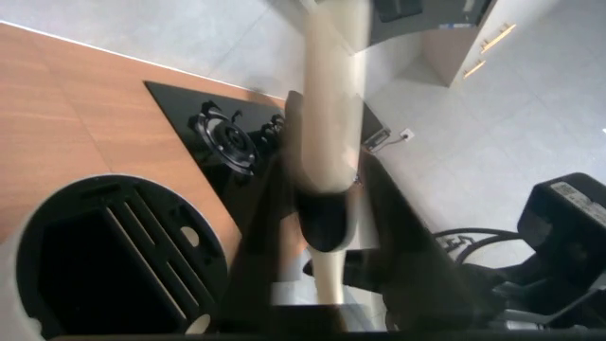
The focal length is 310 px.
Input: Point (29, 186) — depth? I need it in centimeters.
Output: The camera is 37.2cm from point (29, 186).
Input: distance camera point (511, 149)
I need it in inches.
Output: The camera is 63.2in from point (511, 149).
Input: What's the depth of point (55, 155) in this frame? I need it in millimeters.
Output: 421mm, roughly.
